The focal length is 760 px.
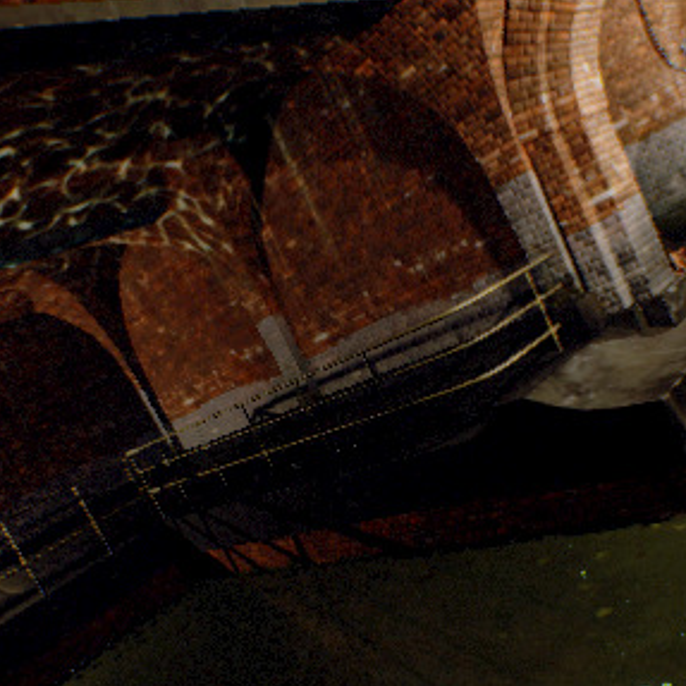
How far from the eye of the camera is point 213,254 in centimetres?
1248

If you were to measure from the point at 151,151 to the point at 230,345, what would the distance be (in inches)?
170

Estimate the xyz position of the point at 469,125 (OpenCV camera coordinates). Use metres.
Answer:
(1.44, -2.40, 9.13)

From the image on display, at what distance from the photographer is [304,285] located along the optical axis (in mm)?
12087

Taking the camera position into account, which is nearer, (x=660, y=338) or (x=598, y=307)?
(x=660, y=338)

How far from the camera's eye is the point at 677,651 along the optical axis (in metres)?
7.29

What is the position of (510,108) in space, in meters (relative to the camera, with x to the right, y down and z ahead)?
(1.87, -2.54, 8.96)

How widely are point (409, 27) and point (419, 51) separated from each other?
296 mm

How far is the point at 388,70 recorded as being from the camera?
907cm

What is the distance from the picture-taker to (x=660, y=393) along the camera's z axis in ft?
21.9

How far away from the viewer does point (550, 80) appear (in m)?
8.69

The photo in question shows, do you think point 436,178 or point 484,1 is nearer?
point 484,1

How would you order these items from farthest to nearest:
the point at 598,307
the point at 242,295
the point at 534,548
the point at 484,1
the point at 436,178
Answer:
the point at 242,295 > the point at 436,178 > the point at 598,307 > the point at 484,1 > the point at 534,548

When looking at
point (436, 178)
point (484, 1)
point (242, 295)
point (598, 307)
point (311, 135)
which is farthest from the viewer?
point (242, 295)

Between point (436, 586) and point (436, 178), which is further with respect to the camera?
point (436, 178)

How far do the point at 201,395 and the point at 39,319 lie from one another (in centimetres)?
348

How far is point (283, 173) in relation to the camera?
11588 millimetres

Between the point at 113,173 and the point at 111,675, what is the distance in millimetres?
7533

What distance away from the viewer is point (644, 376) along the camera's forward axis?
734 cm

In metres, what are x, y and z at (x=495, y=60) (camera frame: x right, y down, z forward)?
(1.65, -2.96, 8.73)

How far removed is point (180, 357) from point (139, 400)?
5.67ft

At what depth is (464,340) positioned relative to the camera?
34.4 feet

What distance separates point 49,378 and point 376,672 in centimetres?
847
